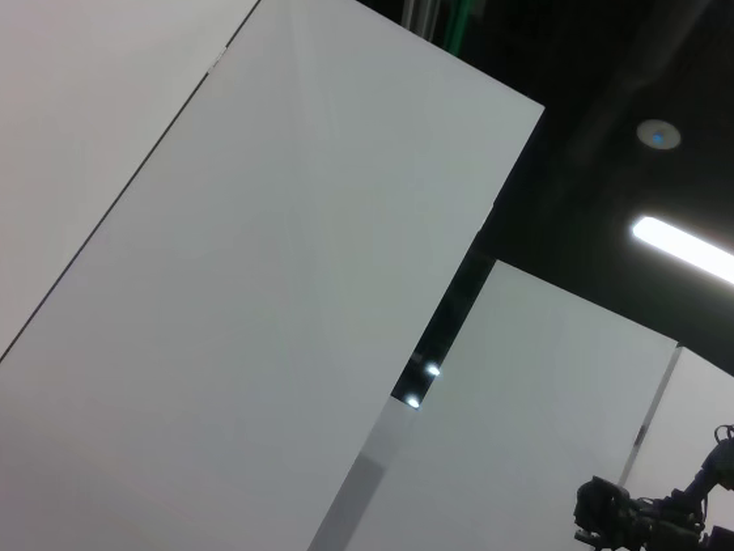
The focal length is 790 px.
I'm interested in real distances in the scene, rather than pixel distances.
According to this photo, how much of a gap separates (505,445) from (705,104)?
1.973 metres

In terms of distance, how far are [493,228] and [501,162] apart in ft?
7.860

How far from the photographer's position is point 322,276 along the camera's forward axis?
36.38 inches

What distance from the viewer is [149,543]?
2.637 feet

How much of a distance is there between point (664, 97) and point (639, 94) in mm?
115

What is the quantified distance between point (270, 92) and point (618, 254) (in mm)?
2659

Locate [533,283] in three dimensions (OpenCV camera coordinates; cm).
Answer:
(33.4, 1.6, 161.2)

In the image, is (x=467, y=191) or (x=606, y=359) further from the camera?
(x=606, y=359)

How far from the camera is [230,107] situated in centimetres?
96.7

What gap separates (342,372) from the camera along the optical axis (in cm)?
89.3

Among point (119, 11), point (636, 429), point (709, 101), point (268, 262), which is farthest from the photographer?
point (709, 101)

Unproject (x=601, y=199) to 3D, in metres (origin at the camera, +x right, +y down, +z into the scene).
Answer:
(0.986, -0.320, 3.403)

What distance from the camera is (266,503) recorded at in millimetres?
835

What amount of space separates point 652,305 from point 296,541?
9.152 ft

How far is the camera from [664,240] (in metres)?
3.387

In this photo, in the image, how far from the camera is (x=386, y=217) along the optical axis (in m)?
0.962

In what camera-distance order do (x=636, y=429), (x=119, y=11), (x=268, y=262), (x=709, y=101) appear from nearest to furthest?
(x=119, y=11) < (x=268, y=262) < (x=636, y=429) < (x=709, y=101)

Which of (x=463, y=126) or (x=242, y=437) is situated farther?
(x=463, y=126)

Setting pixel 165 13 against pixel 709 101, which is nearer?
pixel 165 13

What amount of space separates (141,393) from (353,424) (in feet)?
0.758

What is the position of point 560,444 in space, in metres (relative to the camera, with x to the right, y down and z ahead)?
(0.362, 0.317, 1.501)

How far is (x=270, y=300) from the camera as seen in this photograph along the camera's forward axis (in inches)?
35.62

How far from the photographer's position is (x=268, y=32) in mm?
1010
